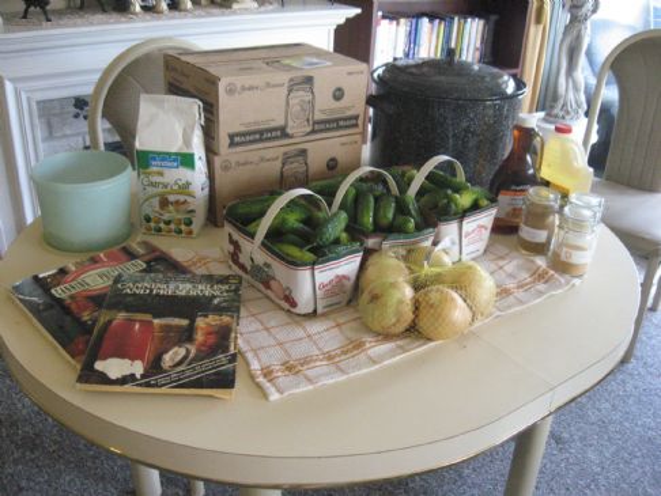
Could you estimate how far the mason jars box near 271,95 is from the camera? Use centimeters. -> 204.1 cm
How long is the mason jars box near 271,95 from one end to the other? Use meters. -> 0.408 m
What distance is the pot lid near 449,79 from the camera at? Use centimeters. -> 216.0 cm
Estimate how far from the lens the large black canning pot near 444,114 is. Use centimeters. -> 211.1 cm
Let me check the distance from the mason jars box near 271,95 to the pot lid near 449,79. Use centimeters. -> 40.0 cm
